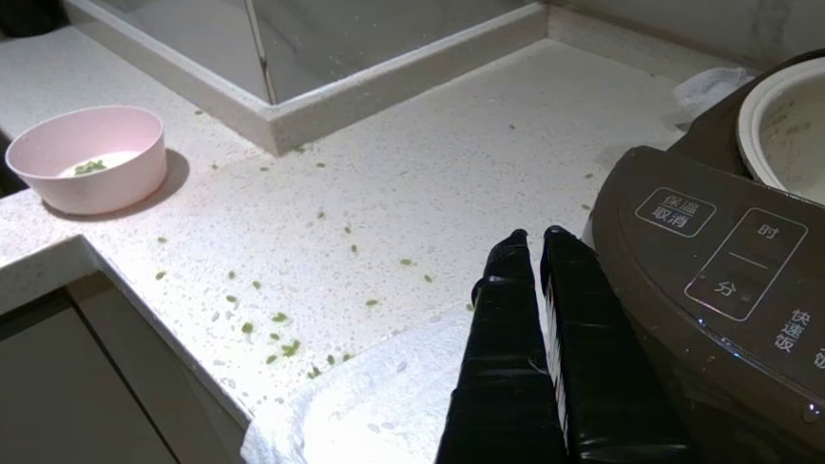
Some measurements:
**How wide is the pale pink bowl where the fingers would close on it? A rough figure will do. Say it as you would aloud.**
Twelve centimetres.

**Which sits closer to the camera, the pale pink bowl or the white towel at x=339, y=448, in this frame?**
The white towel.

